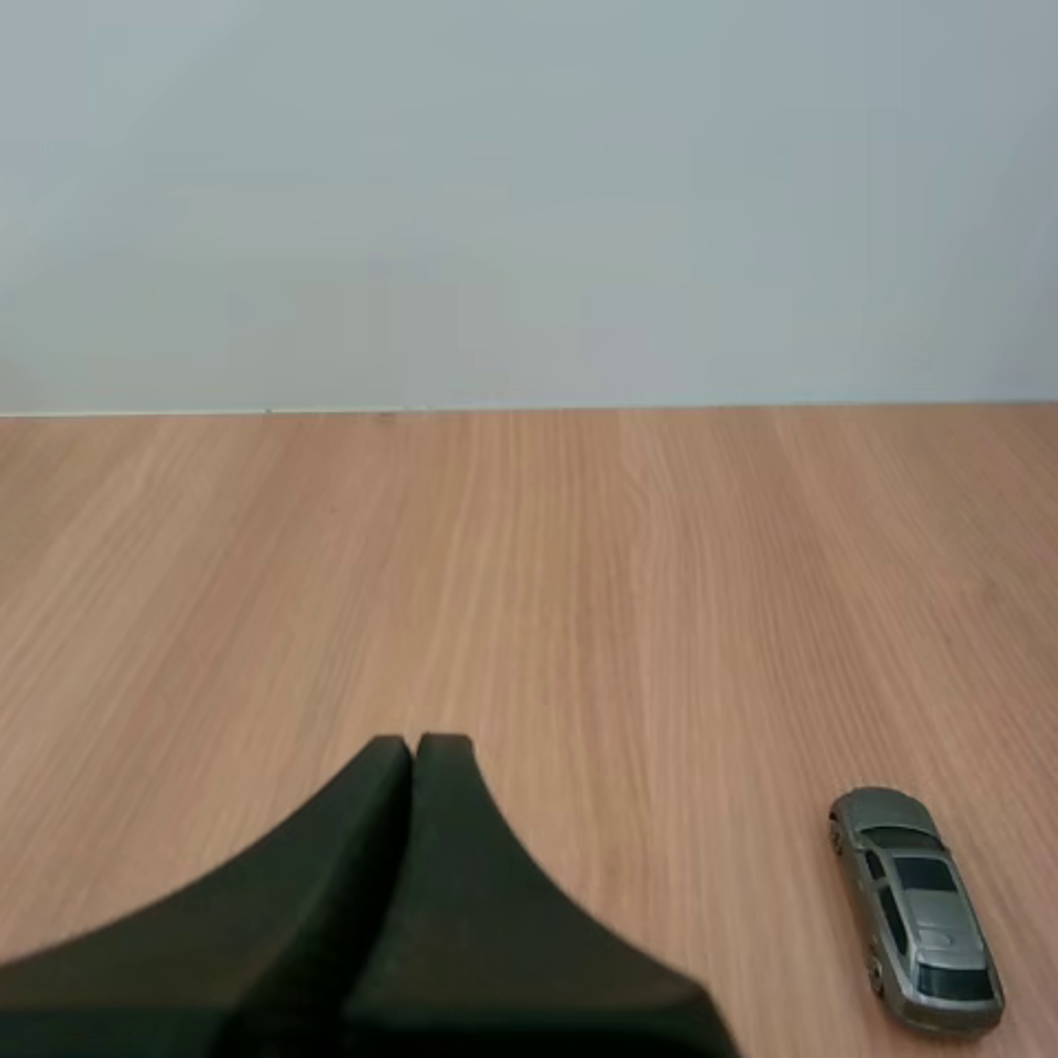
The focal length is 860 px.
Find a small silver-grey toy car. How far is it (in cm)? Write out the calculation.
Position in the image: (933, 970)
Edges: (866, 930), (965, 893)
Apparent size = √((965 - 866)² + (930 - 893)²) = 106 px
Physical size ≈ 2.6 cm
Distance from the camera = focal length · physical size / apparent size = 860 · 2.6 / 106 = 21.1 cm
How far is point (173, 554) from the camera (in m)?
0.383
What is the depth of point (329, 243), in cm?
43.8
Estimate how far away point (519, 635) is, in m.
0.329
